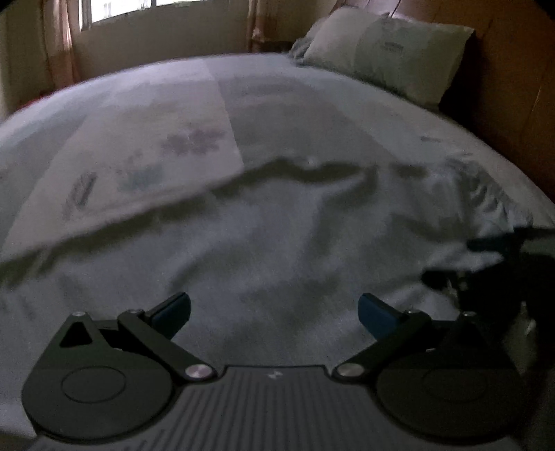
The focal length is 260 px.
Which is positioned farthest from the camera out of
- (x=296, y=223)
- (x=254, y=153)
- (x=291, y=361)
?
(x=254, y=153)

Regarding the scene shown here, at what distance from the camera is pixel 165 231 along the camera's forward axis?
226 mm

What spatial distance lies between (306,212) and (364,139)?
0.792 ft

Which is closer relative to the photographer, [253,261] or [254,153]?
[253,261]

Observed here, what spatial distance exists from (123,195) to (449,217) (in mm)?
396

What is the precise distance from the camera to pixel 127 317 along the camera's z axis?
85 millimetres

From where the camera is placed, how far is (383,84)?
0.718 metres

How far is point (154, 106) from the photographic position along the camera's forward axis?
48.3 cm

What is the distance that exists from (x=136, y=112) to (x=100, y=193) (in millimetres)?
295

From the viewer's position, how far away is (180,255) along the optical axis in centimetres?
20.7

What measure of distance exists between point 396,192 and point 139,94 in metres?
0.679

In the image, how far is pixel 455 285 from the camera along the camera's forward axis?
0.528 feet

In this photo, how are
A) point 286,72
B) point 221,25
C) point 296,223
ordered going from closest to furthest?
1. point 296,223
2. point 286,72
3. point 221,25

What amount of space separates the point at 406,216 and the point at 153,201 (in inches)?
11.01

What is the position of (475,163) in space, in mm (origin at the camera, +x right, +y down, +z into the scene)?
(323, -113, 311)

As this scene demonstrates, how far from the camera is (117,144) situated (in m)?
0.359

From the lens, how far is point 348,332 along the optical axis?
0.553ft

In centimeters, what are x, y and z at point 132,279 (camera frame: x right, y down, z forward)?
(-11.7, 3.7, 18.6)

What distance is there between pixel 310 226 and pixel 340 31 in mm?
963

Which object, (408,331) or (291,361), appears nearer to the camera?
(408,331)

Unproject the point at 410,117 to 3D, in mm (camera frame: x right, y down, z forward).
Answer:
(348, -298, 546)

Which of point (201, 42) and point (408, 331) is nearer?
point (408, 331)

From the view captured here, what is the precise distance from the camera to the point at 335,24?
2.553 ft
